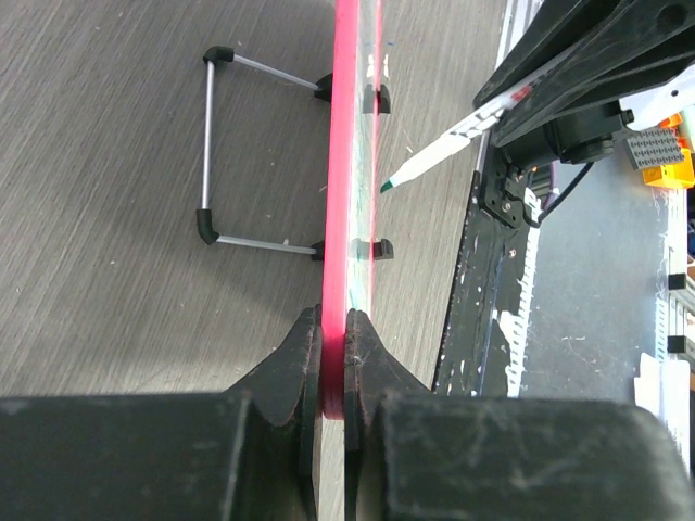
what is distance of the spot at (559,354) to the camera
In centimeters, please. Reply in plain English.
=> That's 58.7 cm.
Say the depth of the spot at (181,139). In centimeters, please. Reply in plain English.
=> Around 34.2 cm.
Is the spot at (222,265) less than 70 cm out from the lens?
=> yes
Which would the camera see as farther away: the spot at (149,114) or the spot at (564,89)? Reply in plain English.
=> Farther: the spot at (149,114)
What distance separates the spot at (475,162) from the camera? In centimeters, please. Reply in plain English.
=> It's roughly 55.1 cm from the lens.
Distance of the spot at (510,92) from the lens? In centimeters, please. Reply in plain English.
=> Approximately 20.2 cm.
